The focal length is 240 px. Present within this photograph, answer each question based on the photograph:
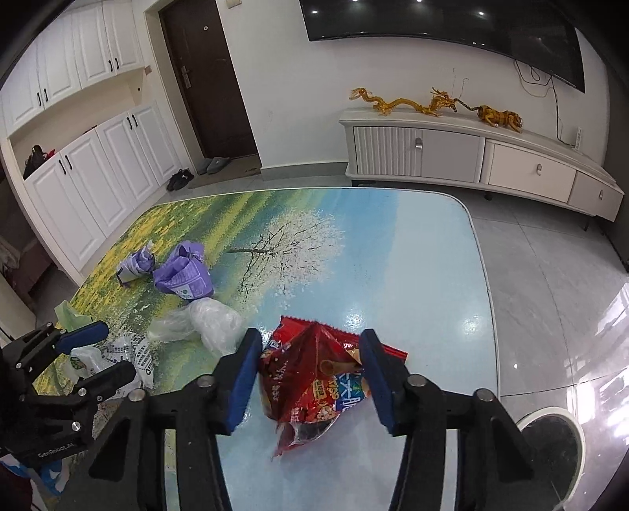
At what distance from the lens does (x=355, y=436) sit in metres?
0.115

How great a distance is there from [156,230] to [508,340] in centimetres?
91.8

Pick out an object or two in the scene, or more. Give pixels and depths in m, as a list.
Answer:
- red snack bag [311,385]: 0.108 m
- dark door [205,79]: 1.492 m
- low white TV cabinet [472,157]: 0.785 m

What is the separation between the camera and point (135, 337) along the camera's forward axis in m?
0.164

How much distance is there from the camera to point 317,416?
11.3 cm

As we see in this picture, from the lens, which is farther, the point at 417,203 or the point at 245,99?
the point at 245,99

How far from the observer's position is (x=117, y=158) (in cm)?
132.0

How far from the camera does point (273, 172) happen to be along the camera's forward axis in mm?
1465

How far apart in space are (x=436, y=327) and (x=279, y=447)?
5.02 inches

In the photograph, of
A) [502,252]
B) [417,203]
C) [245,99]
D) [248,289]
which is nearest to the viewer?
[248,289]

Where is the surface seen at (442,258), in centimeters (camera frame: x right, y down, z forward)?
(11.6, -1.3, 19.1)

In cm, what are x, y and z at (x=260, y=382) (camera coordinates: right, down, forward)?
(-2.5, 5.2, 10.7)

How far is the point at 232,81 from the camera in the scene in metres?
1.490

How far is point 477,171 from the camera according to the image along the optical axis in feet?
2.700

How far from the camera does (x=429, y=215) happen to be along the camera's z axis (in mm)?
233

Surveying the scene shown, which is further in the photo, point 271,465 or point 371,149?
point 371,149

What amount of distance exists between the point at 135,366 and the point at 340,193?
288 mm

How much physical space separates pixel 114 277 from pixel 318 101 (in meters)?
1.243
